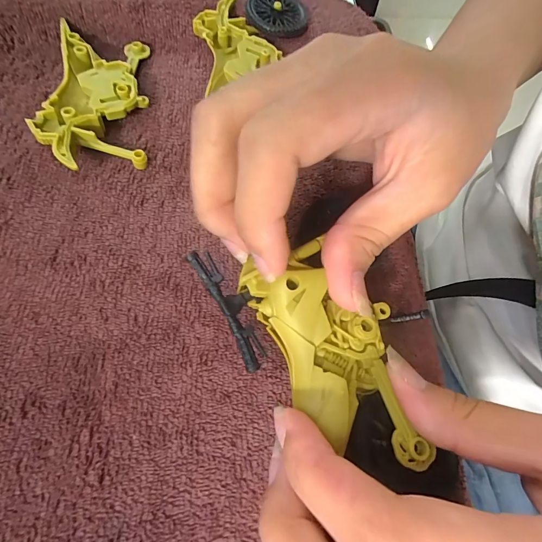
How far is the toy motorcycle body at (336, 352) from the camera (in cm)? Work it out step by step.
Endpoints: (311, 240), (422, 471)
Physical size ≈ 8.9 cm
Size in the image = √((422 − 311)² + (471 − 240)²) = 256 px
Focal length ≈ 330 px
Depth = focal length × physical size ÷ size in the image = 330 × 8.9 ÷ 256 = 11.5 cm
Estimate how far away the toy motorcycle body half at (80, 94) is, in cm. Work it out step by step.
Endpoints: (65, 19), (65, 166)
Physical size ≈ 7.8 cm
Size in the image = 166 − 19 = 147 px
Depth = focal length × physical size ÷ size in the image = 330 × 7.8 ÷ 147 = 17.5 cm
